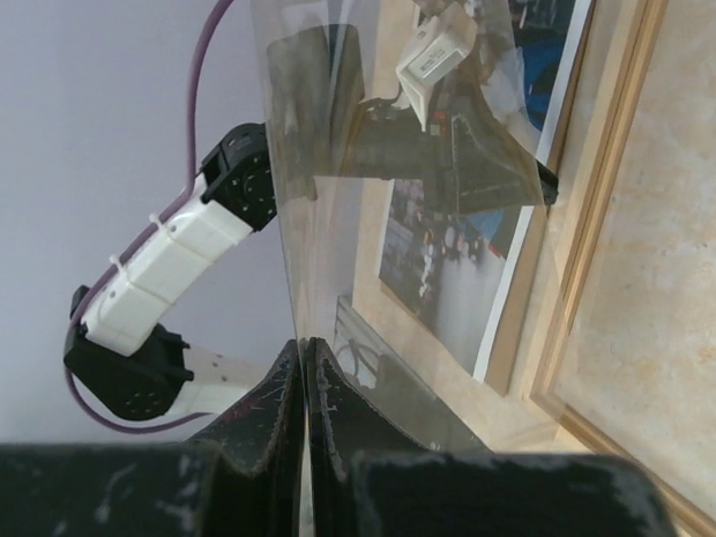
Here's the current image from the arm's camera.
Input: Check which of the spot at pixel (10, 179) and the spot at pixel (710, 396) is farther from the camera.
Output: spot at pixel (10, 179)
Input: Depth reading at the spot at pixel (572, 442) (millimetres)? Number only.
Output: 433
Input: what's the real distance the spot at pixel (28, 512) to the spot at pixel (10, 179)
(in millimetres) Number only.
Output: 837
